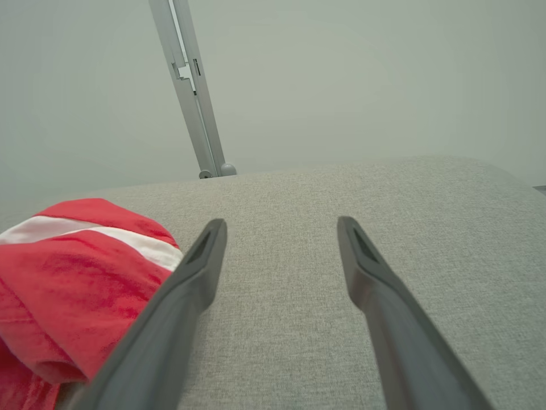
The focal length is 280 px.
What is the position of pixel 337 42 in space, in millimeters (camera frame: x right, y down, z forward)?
(138, -346, 593)

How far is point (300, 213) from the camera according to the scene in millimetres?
318

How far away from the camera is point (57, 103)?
658 mm

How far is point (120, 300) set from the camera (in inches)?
6.32

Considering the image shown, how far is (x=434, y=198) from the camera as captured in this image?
0.318 m

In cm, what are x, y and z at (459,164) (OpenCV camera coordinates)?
(26.5, -5.7, 39.5)

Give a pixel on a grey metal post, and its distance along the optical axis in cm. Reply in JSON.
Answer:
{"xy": [191, 91], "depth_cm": 65.1}

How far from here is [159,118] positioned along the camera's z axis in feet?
2.224

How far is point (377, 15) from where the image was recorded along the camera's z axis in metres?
0.564

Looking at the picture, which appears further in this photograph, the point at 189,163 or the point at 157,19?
the point at 189,163

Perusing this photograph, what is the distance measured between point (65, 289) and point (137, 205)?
247 mm

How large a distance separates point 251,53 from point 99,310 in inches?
23.71

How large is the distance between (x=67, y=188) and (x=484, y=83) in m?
1.098

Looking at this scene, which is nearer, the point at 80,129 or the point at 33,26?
the point at 33,26

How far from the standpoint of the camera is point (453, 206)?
30.2 centimetres

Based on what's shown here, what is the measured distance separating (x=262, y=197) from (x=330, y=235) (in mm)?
113

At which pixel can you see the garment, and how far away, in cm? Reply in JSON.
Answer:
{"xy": [49, 279], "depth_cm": 14.5}

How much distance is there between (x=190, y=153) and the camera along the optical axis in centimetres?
72.7

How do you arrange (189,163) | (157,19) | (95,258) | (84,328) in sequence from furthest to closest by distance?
1. (189,163)
2. (157,19)
3. (95,258)
4. (84,328)
